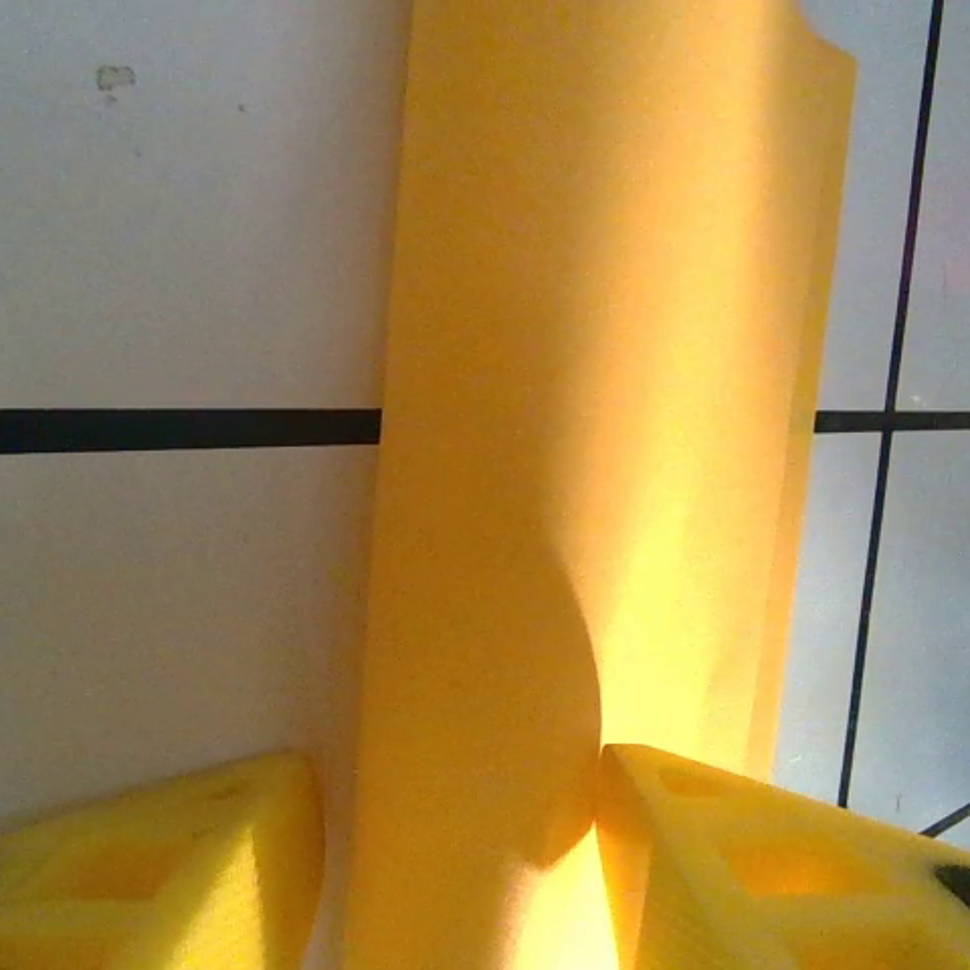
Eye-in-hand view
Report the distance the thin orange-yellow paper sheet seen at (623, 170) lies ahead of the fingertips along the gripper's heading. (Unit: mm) about 14 mm
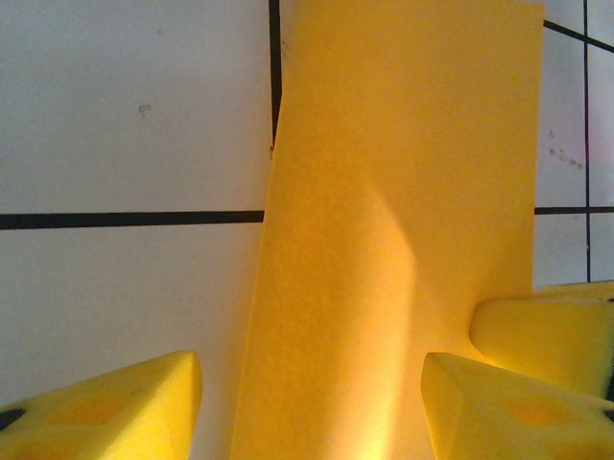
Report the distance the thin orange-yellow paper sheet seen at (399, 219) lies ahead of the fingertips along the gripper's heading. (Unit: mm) about 67 mm
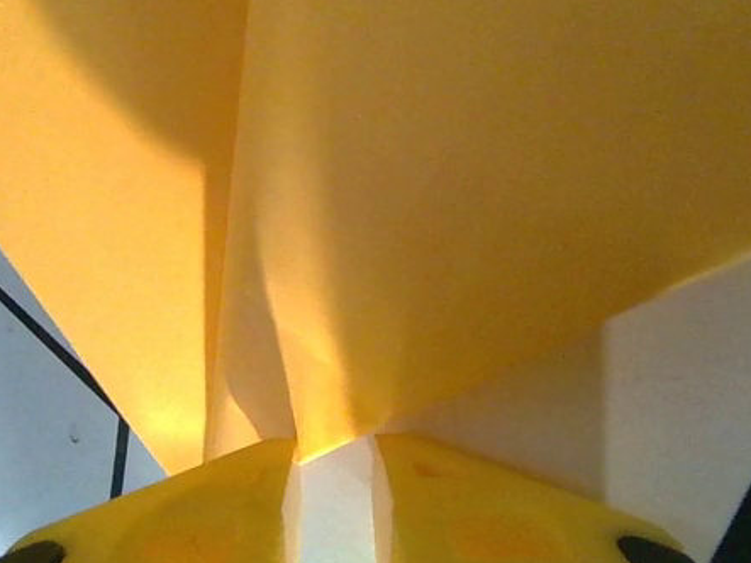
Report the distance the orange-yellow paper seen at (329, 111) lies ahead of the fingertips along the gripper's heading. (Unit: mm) about 17 mm
